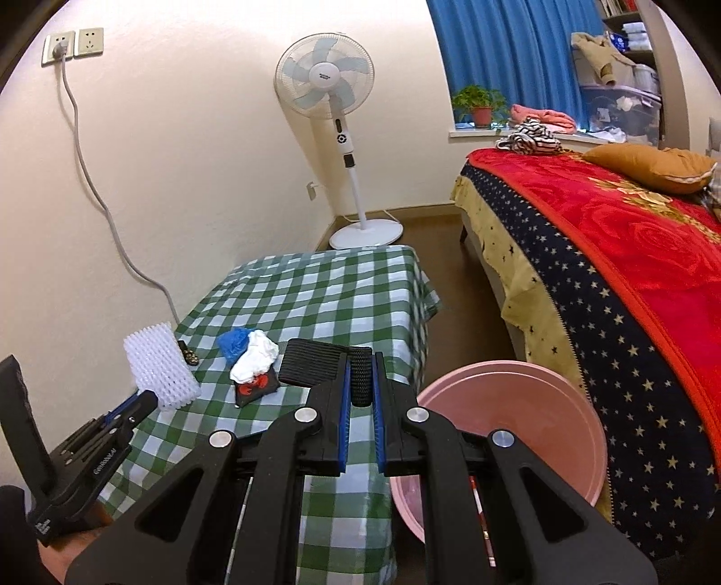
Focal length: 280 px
Q: between the spot at column 247, row 227 and the spot at column 457, row 274 which is further from camera
A: the spot at column 457, row 274
Q: Tell me the depth offset from the spot at column 333, row 443 to the spot at column 212, row 120. Use meters.
A: 0.525 m
Q: delta depth the spot at column 293, row 175 vs the spot at column 310, row 435? Use meters.
A: 1.061 m
Q: If you measured straight from the spot at column 379, row 138 to the spot at column 212, row 120 with a ruler, what would you get? Use meters.
A: 0.973 m
Q: Please tell me the depth of the spot at column 379, row 138 as seen from the camera. Use meters.
A: 1.331 m
